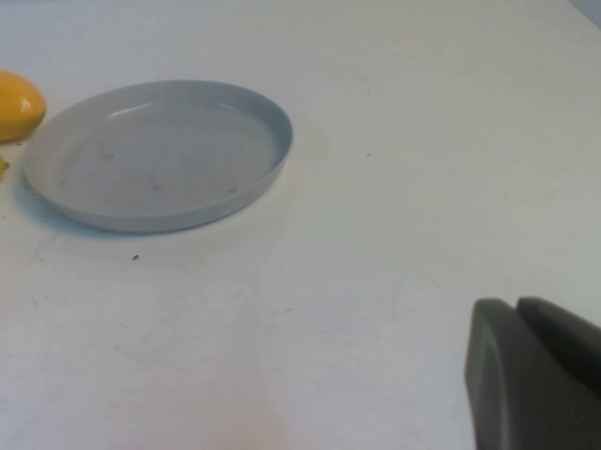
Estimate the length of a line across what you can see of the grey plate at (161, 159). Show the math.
True span ≈ 18.9 cm
Edges: (22, 169), (290, 145)
Span in the image = sqrt((290 - 22)^2 + (169 - 145)^2) = 269 px
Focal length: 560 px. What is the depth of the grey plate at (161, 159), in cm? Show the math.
Depth = focal length * true span / span in the image = 560 * 18.9 / 269 = 39.3 cm
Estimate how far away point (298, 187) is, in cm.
40.0
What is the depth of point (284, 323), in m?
0.30
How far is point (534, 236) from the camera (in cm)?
36.0
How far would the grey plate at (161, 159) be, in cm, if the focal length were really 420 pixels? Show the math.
Depth = focal length * true span / span in the image = 420 * 18.9 / 269 = 29.5 cm
